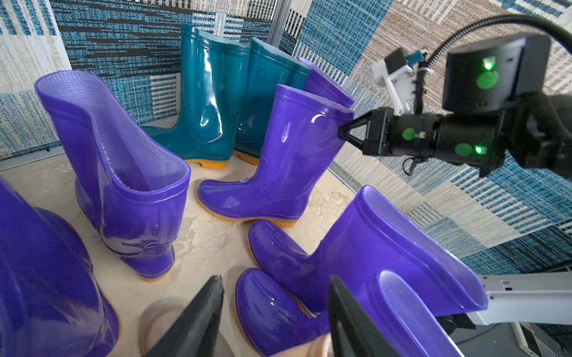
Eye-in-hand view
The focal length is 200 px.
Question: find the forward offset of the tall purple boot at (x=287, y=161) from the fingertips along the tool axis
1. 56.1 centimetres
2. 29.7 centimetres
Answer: 2

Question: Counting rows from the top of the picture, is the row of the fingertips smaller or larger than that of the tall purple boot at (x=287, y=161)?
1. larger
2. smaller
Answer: 1

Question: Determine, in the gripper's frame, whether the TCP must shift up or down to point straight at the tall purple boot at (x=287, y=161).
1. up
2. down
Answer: 2

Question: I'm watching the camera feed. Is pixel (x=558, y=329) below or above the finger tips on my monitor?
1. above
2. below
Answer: 2

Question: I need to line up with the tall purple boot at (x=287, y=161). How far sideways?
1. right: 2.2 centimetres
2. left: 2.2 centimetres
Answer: 1

